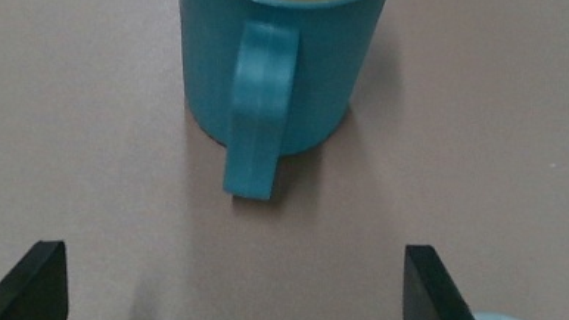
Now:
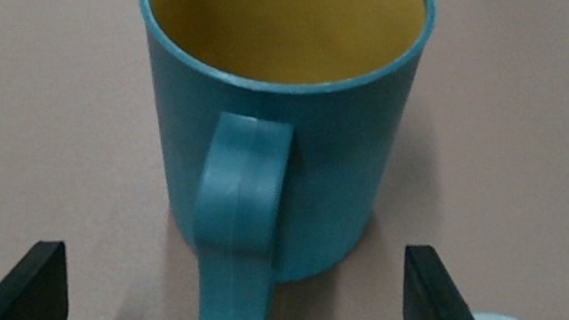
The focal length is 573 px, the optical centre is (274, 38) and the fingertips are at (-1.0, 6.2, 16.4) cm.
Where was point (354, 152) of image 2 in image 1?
[341, 53]
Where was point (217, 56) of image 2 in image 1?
out of view
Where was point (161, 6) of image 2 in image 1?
out of view
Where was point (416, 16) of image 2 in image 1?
out of view
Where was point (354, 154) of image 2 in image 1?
[341, 55]
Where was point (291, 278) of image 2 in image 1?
[287, 152]
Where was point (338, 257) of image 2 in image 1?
[323, 137]
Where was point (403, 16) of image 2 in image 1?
out of view
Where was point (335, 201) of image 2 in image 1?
[325, 91]
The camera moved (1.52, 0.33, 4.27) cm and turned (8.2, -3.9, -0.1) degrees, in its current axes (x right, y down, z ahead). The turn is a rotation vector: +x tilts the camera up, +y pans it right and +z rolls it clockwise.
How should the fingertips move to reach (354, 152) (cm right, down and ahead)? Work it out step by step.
In image 1: (341, 53)
Lens distortion: small
Without the rotation = (341, 53) rotated by (-8.2, 3.9, 0.1) degrees = (382, 137)
Parallax in x = 382 - 354 = 28 px
Pixels from centre = 382 - 274 = 108 px
Depth = (focal length * move right - pixels from centre * move ahead) / parallax = (573 * 1.52 - 108 * 4.27) / 28 = (870.96 - 461.16) / 28 = 409.8 / 28 = 14.6 cm
Right of the camera = (x - centre x) * depth / focal length = (354 - 274) * 14.6 / 573 = 2.0 cm
Down from the camera = (y - centre y) * depth / focal length = (152 - 38) * 14.6 / 573 = 2.9 cm
Offset = (right, down, depth) - fingertips = (2.0, 2.9, 14.6) - (-1.0, 6.2, 16.4) = (3.0, -3.3, -1.8) cm
Between the fingers? no
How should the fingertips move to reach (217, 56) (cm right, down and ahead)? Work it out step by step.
In image 1: out of view, so can't triangulate
Depth by eye ≈ 20.0 cm
Right of the camera = (x - centre x) * depth / focal length = (217 - 274) * 20.0 / 573 = -2.0 cm
Down from the camera = (y - centre y) * depth / focal length = (56 - 38) * 20.0 / 573 = 0.6 cm
Offset = (right, down, depth) - fingertips = (-2.0, 0.6, 20.0) - (-1.0, 6.2, 16.4) = (-1.0, -5.6, 3.6) cm
Between the fingers? no
